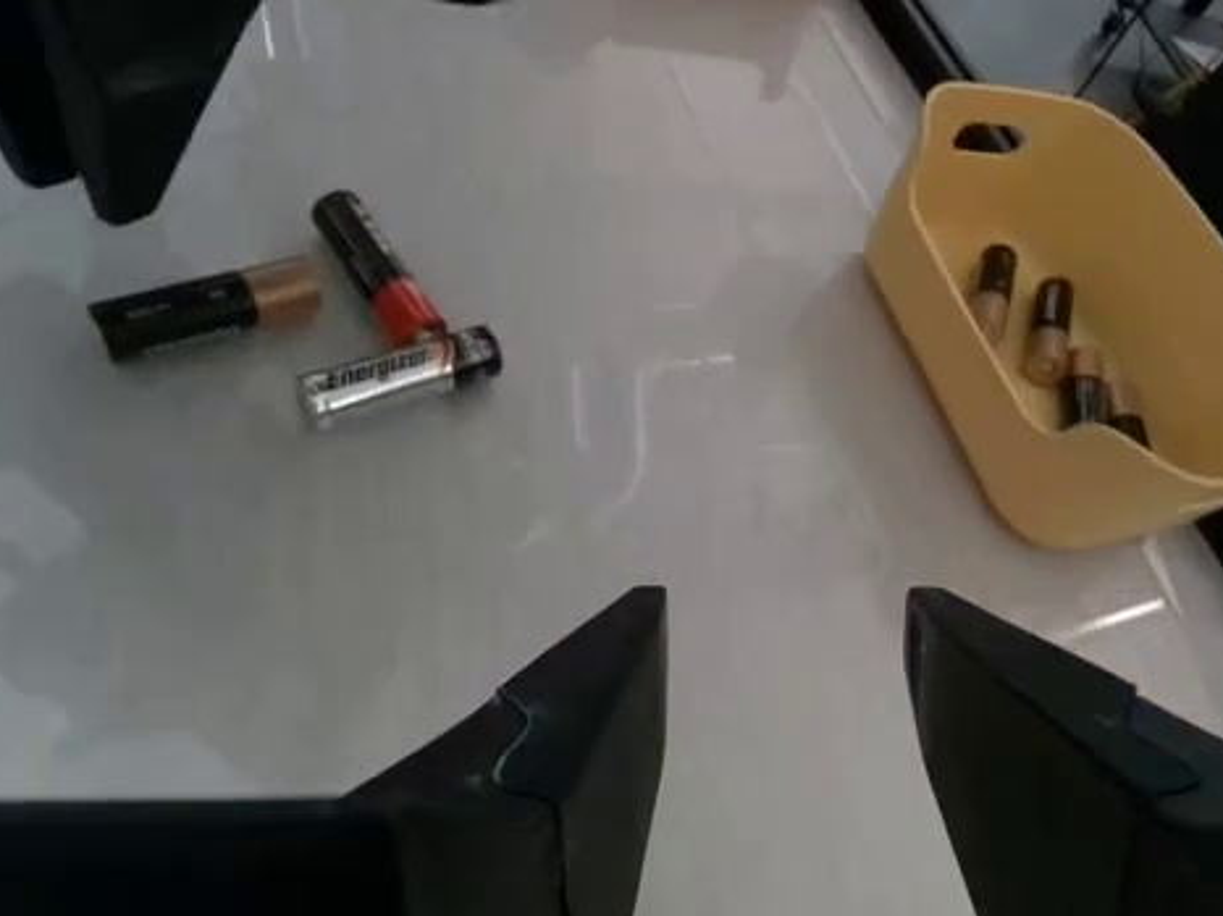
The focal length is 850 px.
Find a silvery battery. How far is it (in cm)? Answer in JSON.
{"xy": [418, 371], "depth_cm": 20.8}
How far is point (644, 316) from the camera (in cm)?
26.0
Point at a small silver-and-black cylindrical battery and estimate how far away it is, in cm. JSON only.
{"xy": [1001, 253], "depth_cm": 31.5}
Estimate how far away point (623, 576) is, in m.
0.21
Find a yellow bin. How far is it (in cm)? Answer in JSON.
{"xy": [1077, 198], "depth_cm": 31.6}
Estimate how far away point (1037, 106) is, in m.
0.30
